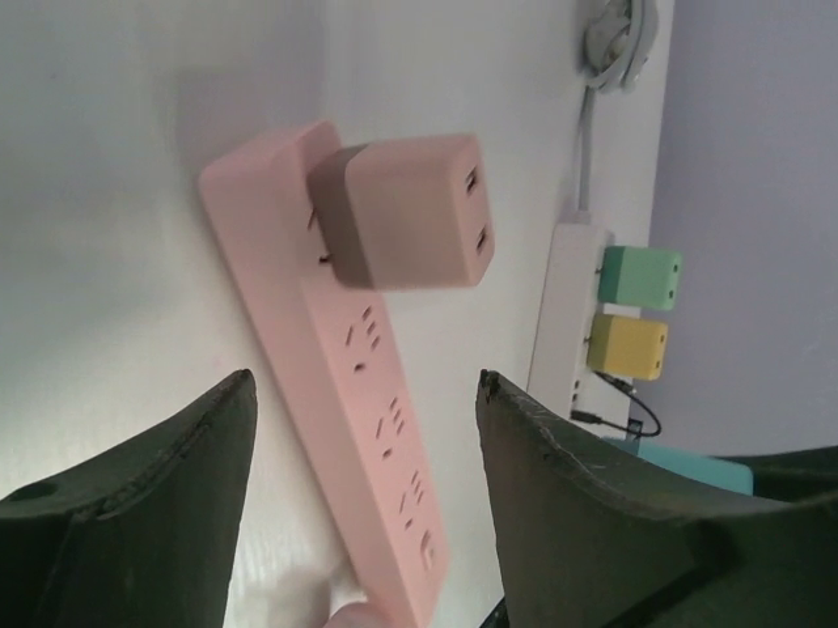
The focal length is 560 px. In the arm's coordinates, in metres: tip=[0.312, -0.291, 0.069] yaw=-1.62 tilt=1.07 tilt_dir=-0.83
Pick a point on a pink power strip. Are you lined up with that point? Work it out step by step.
Pink power strip: pixel (321, 321)
Going straight down, the gripper lands at: (221, 347)
Offset right in the image ≈ 0.015 m
Offset up in the image ≈ 0.011 m
Image right, in the arm's axes = (cos(yaw), sin(yaw)) = (cos(-1.62), sin(-1.62)) = (-0.049, -0.999)
Image up, in the arm's axes = (-sin(yaw), cos(yaw)) = (0.999, -0.049)
Move = offset right × image right + offset up × image up = 0.015 × (-0.049, -0.999) + 0.011 × (0.999, -0.049) = (0.010, -0.016) m
New position = tip + move = (0.312, -0.291) + (0.010, -0.016) = (0.322, -0.307) m
Distance to move = √(0.010² + (-0.016)²) = 0.019 m
Lined up (within 0.02 m)? 0.019 < 0.02, so yes
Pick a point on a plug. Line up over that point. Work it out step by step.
Plug: pixel (398, 192)
Going straight down, the gripper lands at: (221, 347)
Offset right in the image ≈ 0.015 m
Offset up in the image ≈ 0.050 m
Image right, in the arm's axes = (cos(yaw), sin(yaw)) = (cos(-1.62), sin(-1.62)) = (-0.049, -0.999)
Image up, in the arm's axes = (-sin(yaw), cos(yaw)) = (0.999, -0.049)
Move = offset right × image right + offset up × image up = 0.015 × (-0.049, -0.999) + 0.050 × (0.999, -0.049) = (0.049, -0.017) m
New position = tip + move = (0.312, -0.291) + (0.049, -0.017) = (0.361, -0.308) m
Distance to move = √(0.049² + (-0.017)²) = 0.052 m
Lined up before moving (within 0.02 m)? 0.052 ≥ 0.02, so no
